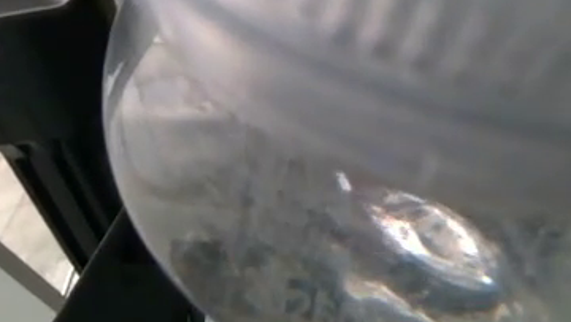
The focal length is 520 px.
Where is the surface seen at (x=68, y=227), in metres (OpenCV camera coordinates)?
(-0.115, 0.035, 0.280)

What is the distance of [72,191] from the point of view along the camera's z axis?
10.35 inches

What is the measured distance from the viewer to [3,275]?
95.3 cm

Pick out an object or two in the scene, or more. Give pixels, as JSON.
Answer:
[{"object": "clear bottle", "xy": [427, 165]}]

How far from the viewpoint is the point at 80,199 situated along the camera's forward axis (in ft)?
0.88

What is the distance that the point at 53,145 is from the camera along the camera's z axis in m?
0.24

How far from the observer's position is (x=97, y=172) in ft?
0.86

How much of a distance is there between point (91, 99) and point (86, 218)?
7.4 centimetres

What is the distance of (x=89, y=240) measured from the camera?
0.932 ft

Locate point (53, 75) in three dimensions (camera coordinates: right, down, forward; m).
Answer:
(-0.098, -0.036, 0.217)

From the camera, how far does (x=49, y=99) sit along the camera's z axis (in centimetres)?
22.3

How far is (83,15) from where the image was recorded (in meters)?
0.21
